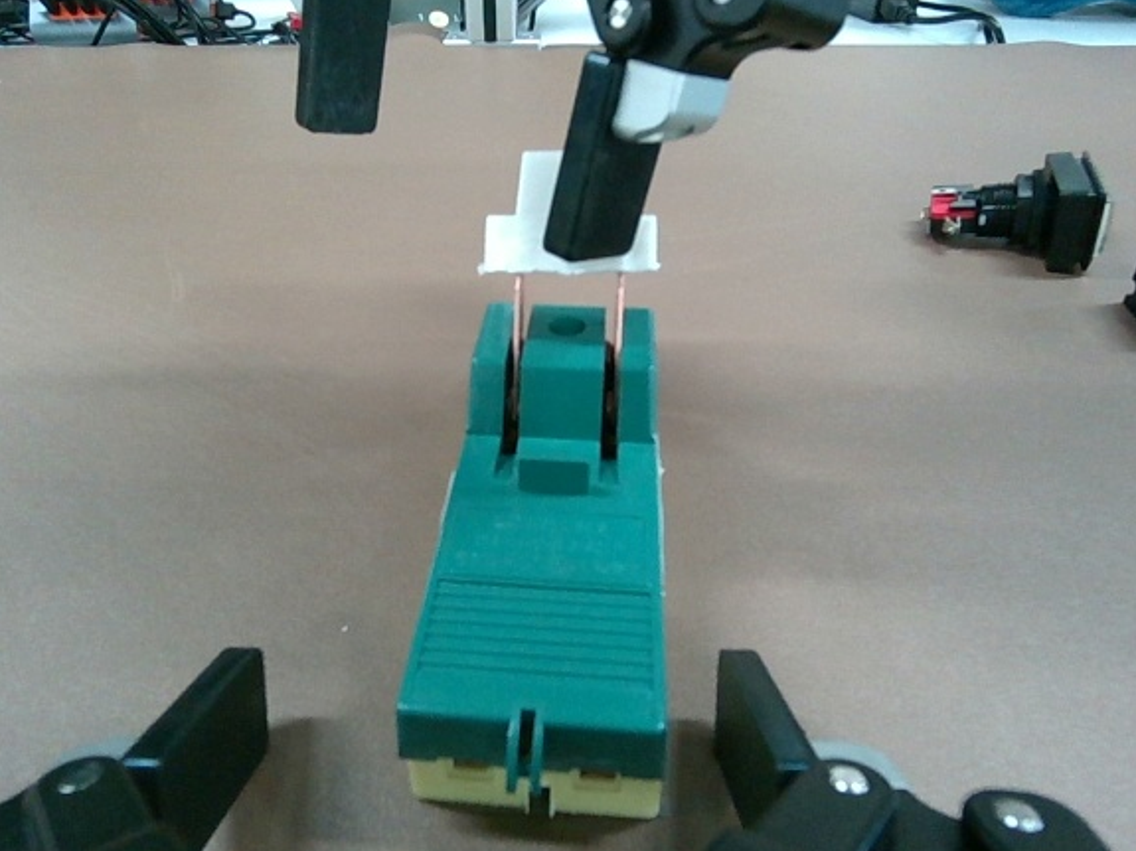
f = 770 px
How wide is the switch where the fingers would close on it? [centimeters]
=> 4.3 cm
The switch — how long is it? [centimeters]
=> 10.9 cm
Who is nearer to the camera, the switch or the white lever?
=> the switch
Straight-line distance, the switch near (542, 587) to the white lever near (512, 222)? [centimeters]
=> 8.8 cm
